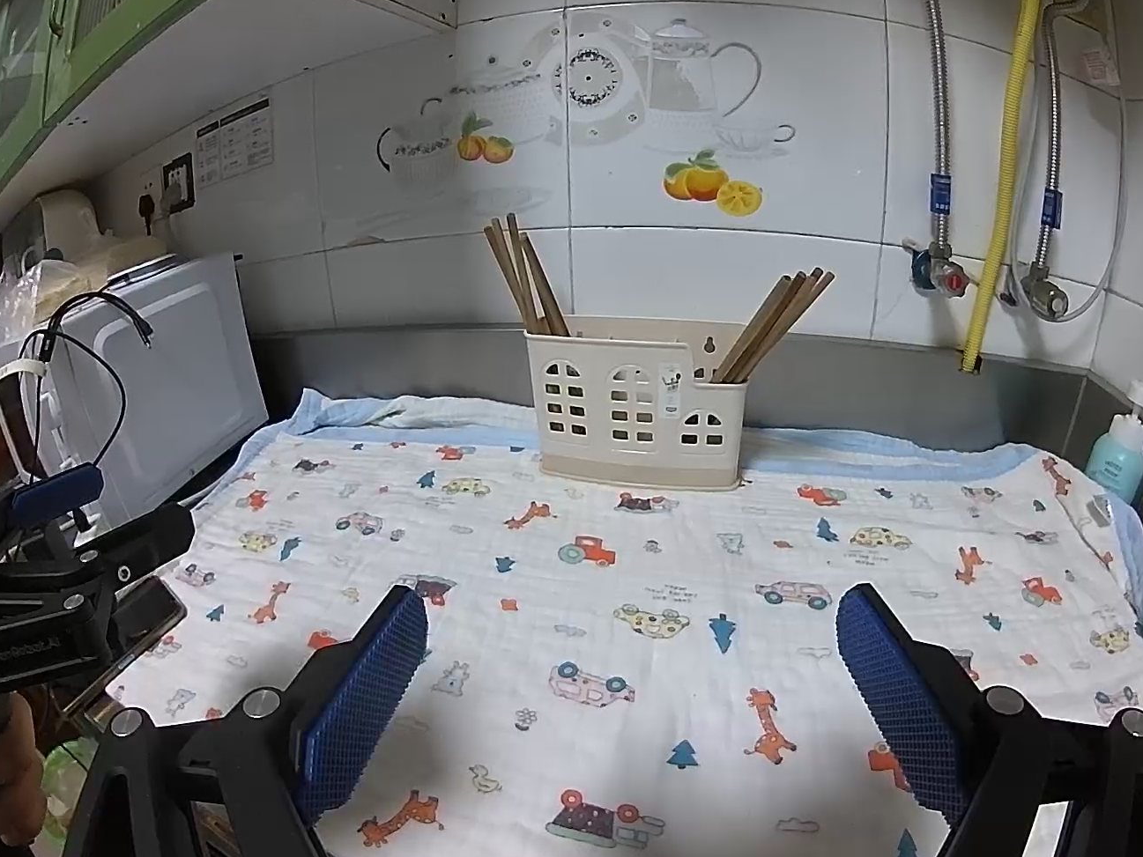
Tell me if the cream plastic utensil holder at pixel (631,410) would slide into a 30 cm opening without touching the sides.
(A) No
(B) Yes
(B) Yes
